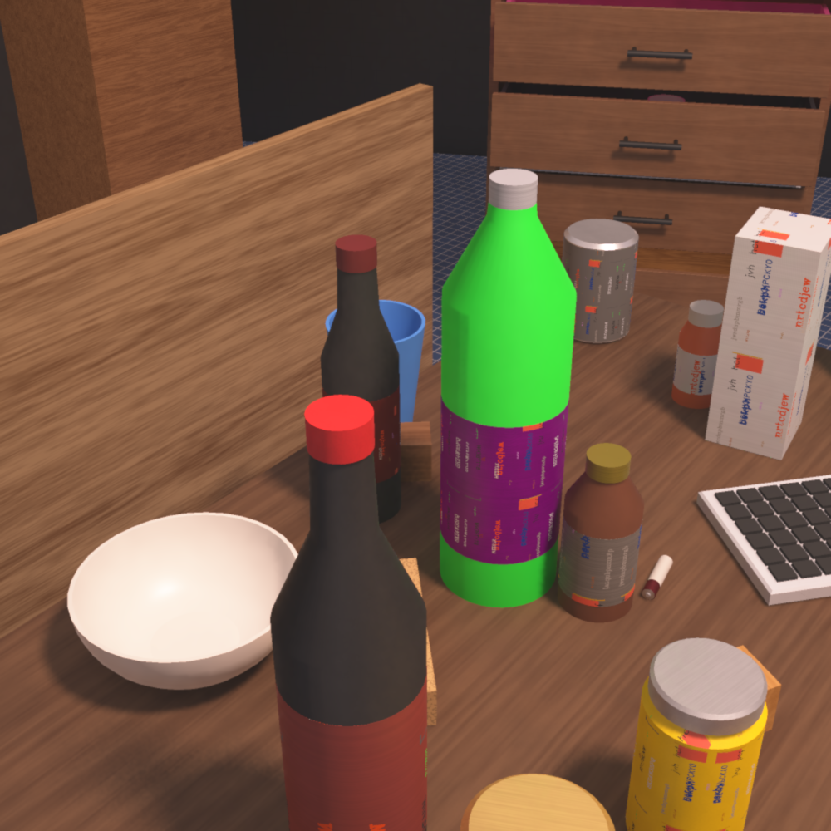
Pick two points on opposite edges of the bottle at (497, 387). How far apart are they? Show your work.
Real span ≈ 8.5 cm
Opposite edges: (442, 386), (569, 389)
Apparent span = √((569 − 442)² + (389 − 386)²) = 127 px
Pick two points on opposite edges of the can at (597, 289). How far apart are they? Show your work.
Real span ≈ 12.6 cm
Opposite edges: (594, 343), (602, 218)
Apparent span = √((602 − 594)² + (343 − 218)²) = 125 px
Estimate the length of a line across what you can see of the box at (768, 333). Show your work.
Real span ≈ 20.8 cm
Opposite edges: (748, 451), (790, 212)
Apparent span = √((790 − 748)² + (451 − 212)²) = 243 px
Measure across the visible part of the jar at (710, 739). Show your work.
Real span ≈ 6.4 cm
Opposite edges: (636, 730), (760, 746)
Apparent span = √((760 − 636)² + (746 − 730)²) = 125 px
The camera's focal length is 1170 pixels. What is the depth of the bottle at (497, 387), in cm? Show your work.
Distance from the camera = focal length × real span ÷ apparent span = 1170 × 8.5 ÷ 127 = 78.3 cm
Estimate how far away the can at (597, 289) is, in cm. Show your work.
Distance from the camera = focal length × real span ÷ apparent span = 1170 × 12.6 ÷ 125 = 117.9 cm
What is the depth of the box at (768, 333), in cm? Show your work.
Distance from the camera = focal length × real span ÷ apparent span = 1170 × 20.8 ÷ 243 = 100.1 cm
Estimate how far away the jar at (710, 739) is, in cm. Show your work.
Distance from the camera = focal length × real span ÷ apparent span = 1170 × 6.4 ÷ 125 = 59.9 cm
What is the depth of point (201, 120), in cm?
271.1
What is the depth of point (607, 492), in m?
0.790
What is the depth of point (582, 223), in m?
1.182
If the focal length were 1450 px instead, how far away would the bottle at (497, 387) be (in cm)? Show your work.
Distance from the camera = focal length × real span ÷ apparent span = 1450 × 8.5 ÷ 127 = 97.0 cm
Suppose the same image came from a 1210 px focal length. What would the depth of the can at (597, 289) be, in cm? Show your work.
Distance from the camera = focal length × real span ÷ apparent span = 1210 × 12.6 ÷ 125 = 122.0 cm
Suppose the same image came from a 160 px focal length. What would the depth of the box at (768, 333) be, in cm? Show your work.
Distance from the camera = focal length × real span ÷ apparent span = 160 × 20.8 ÷ 243 = 13.7 cm
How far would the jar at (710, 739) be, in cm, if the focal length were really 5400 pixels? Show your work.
Distance from the camera = focal length × real span ÷ apparent span = 5400 × 6.4 ÷ 125 = 276.5 cm
